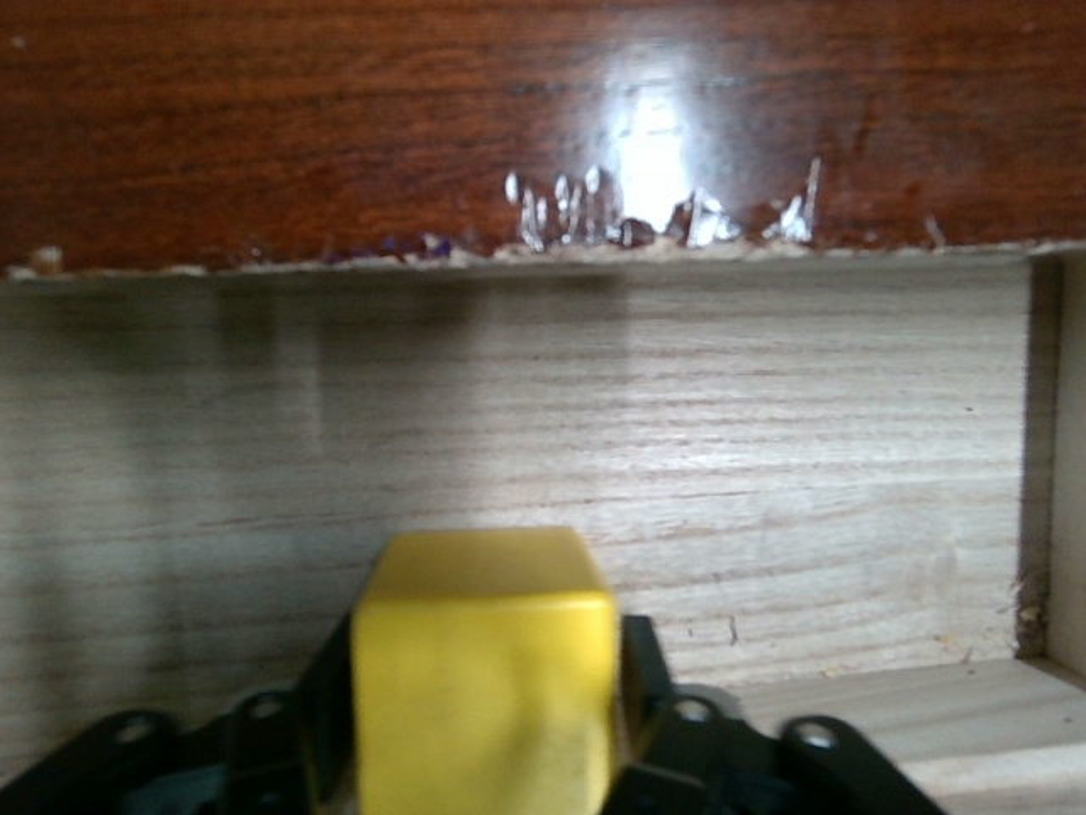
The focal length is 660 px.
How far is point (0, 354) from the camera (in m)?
0.151
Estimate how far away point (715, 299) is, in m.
0.170
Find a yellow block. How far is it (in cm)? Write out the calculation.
Location: (484, 632)
Endpoints: (353, 671), (615, 671)
Apparent size = 615 - 353 = 262 px
Actual size: about 4.8 cm
Depth = focal length * actual size / apparent size = 660 * 4.8 / 262 = 12.1 cm
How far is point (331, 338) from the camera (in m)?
0.160
